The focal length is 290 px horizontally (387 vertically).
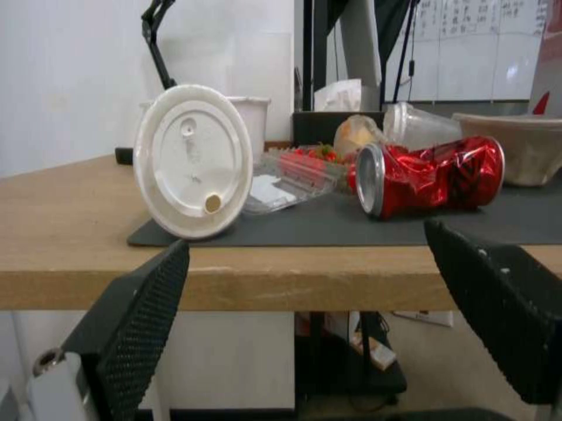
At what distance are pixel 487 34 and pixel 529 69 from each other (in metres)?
0.448

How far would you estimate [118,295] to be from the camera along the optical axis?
0.082m

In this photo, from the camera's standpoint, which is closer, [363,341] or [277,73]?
[277,73]

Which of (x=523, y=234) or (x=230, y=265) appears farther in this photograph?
(x=523, y=234)

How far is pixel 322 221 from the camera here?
0.255 m

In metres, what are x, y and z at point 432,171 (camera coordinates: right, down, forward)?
(0.132, -0.029, 0.249)

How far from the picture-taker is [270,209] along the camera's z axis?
0.900 ft

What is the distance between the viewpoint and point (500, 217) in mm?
262

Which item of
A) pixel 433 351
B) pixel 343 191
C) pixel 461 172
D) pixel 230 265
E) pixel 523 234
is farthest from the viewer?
pixel 433 351

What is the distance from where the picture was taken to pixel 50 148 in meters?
0.798

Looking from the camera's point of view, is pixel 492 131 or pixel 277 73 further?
pixel 277 73

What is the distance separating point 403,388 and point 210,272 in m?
1.087

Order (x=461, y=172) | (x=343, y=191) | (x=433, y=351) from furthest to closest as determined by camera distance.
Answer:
(x=433, y=351), (x=343, y=191), (x=461, y=172)

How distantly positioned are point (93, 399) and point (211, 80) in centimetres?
77.1

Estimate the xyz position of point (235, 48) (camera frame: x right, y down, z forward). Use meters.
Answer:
(-0.120, -0.324, 0.734)

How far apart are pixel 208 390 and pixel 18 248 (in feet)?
2.828

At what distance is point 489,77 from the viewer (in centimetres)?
236.3

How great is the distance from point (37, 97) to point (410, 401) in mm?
1421

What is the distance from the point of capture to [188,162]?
0.671ft

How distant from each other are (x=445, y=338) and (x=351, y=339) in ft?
1.762

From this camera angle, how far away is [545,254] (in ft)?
0.645

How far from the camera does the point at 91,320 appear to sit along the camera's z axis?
7.5cm

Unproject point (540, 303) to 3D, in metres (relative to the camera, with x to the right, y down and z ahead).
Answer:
(0.063, 0.016, 0.070)
